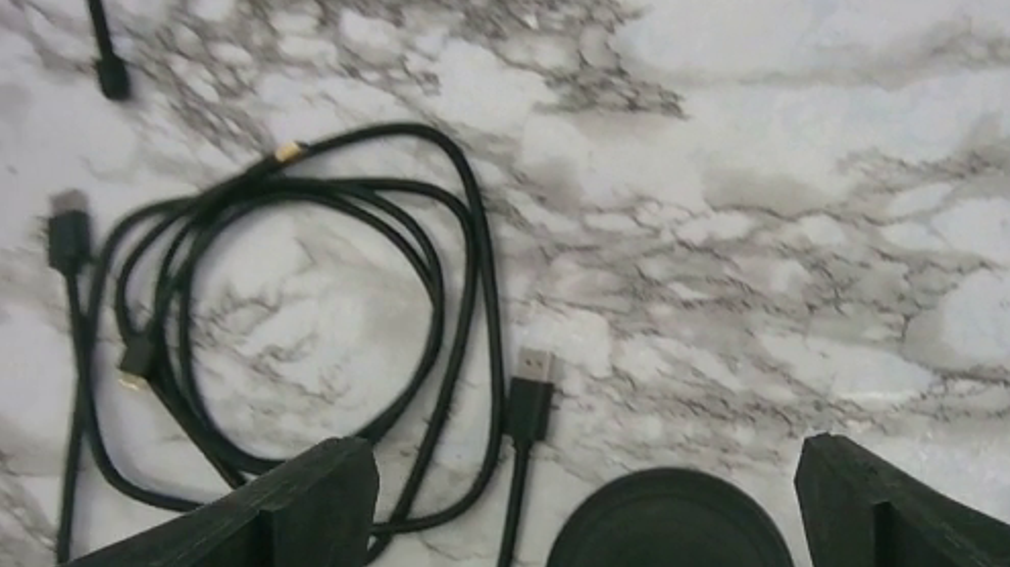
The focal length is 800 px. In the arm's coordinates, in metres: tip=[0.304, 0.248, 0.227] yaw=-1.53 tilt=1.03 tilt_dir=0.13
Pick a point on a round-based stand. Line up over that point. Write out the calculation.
Round-based stand: pixel (674, 549)
Going straight down, the gripper lands at: (668, 468)
Gap right in the picture ≈ 0.003 m
Gap up in the picture ≈ -0.034 m
Picture right, in the arm's axes = (cos(yaw), sin(yaw)) = (cos(-1.53), sin(-1.53)) = (0.041, -0.999)
Picture up, in the arm's axes = (-sin(yaw), cos(yaw)) = (0.999, 0.041)
Move = gap right · picture right + gap up · picture up = 0.003 · (0.041, -0.999) + (-0.034) · (0.999, 0.041) = (-0.034, -0.004) m
Target = tip + move = (0.304, 0.248) + (-0.034, -0.004) = (0.270, 0.244) m
Length of the move = √((-0.034)² + (-0.004)²) = 0.034 m
Lined up to begin with (within 0.02 m)? 0.034 ≥ 0.02, so no
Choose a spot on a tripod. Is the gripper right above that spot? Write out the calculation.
Tripod: pixel (111, 66)
Going straight down, the gripper lands at: (668, 468)
Gap right in the picture ≈ -0.279 m
Gap up in the picture ≈ 0.204 m
Picture right, in the arm's axes = (cos(yaw), sin(yaw)) = (cos(-1.53), sin(-1.53)) = (0.041, -0.999)
Picture up, in the arm's axes = (-sin(yaw), cos(yaw)) = (0.999, 0.041)
Move = gap right · picture right + gap up · picture up = -0.279 · (0.041, -0.999) + 0.204 · (0.999, 0.041) = (0.192, 0.287) m
Target = tip + move = (0.304, 0.248) + (0.192, 0.287) = (0.496, 0.535) m
Length of the move = √(0.192² + 0.287²) = 0.345 m
Lined up (within 0.02 m)? 0.345 ≥ 0.02, so no
